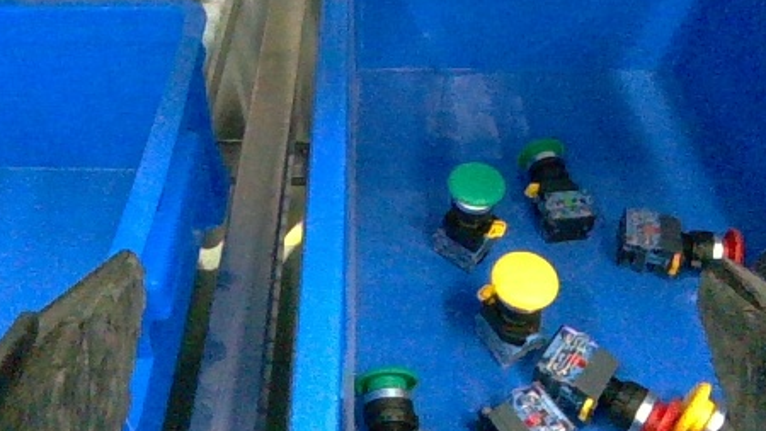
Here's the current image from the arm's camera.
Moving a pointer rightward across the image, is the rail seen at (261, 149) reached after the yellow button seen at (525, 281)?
no
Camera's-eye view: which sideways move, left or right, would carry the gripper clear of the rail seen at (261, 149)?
right
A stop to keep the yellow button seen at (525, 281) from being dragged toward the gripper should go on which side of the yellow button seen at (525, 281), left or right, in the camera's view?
left
